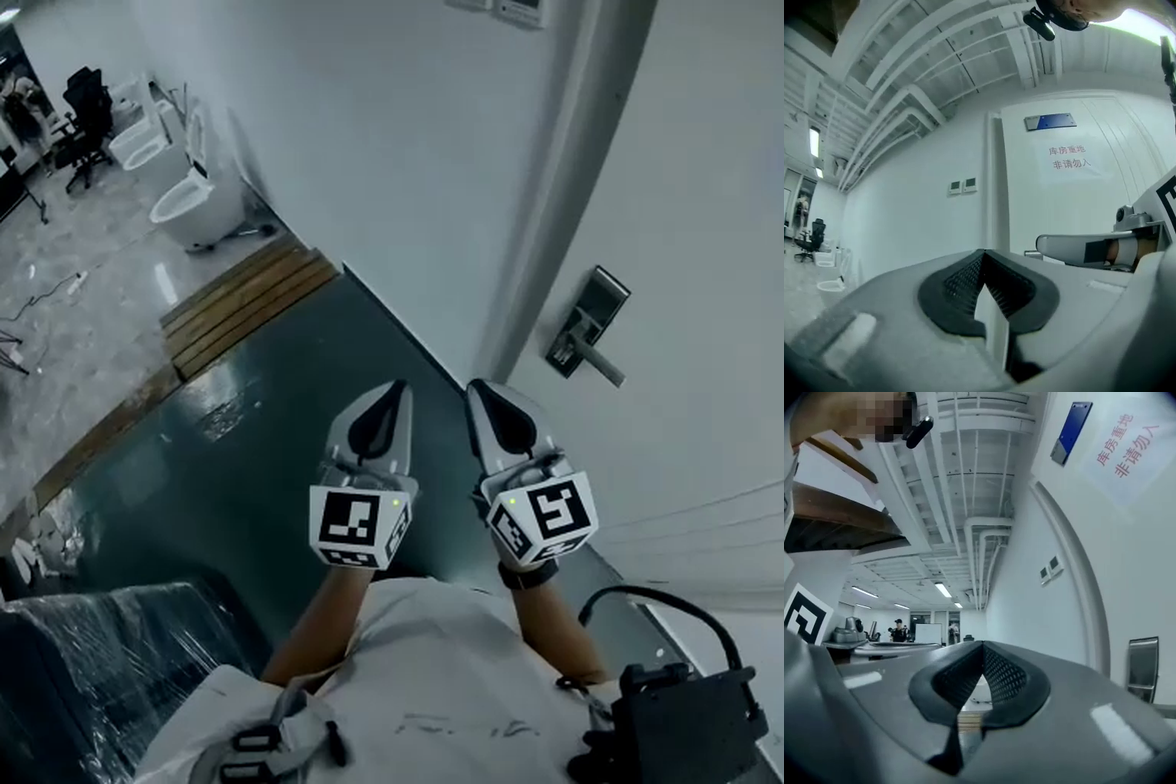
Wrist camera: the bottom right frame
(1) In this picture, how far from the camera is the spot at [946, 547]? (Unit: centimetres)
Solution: Its depth is about 154.1 centimetres.
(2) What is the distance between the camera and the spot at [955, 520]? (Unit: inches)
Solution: 53.8 inches.
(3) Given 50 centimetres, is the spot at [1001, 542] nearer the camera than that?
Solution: nope
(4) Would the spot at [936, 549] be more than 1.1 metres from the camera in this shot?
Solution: yep
